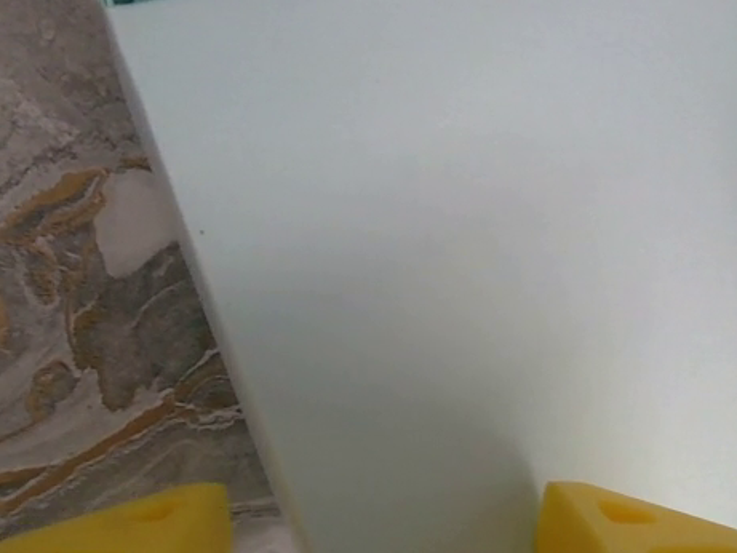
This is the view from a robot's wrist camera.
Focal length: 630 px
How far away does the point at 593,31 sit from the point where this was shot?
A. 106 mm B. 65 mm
A
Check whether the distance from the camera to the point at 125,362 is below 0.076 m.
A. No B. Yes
A
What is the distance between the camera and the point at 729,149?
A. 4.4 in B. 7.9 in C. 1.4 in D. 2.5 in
A
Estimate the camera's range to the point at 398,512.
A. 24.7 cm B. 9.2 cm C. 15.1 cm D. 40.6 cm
B
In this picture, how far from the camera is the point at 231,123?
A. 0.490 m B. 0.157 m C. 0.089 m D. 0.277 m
C
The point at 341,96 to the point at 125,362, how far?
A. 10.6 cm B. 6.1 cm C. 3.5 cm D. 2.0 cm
B
